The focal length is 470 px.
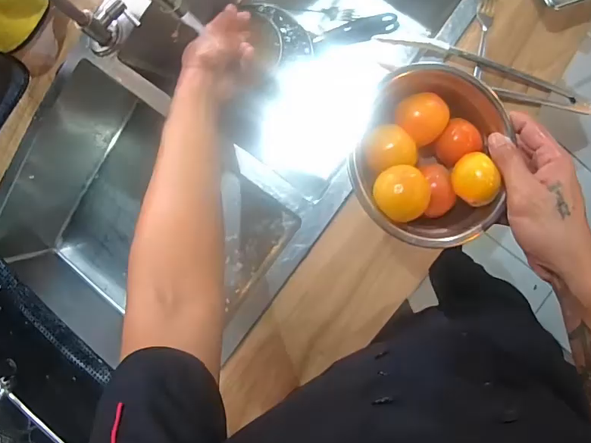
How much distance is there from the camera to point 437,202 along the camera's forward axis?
38.6 centimetres

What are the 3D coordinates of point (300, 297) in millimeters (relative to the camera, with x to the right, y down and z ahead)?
(7, 96, 588)

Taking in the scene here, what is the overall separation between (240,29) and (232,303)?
45.6cm

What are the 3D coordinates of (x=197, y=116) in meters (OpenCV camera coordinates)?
(-0.108, -0.115, 0.496)

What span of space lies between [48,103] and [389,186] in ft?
1.755

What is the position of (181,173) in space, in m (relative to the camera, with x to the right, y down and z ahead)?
(-0.114, -0.047, 0.456)

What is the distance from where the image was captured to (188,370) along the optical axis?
321 millimetres

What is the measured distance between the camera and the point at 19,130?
63.2 centimetres

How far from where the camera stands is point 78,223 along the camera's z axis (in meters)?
0.842

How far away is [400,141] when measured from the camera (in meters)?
0.388

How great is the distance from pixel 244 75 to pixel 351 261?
0.356 metres

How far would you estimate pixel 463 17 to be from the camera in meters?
0.526

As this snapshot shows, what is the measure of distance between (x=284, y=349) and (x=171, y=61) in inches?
16.69

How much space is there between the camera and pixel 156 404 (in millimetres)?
290

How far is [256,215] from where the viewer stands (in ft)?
2.585

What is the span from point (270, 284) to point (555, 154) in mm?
375

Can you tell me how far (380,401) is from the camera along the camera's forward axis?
1.041ft
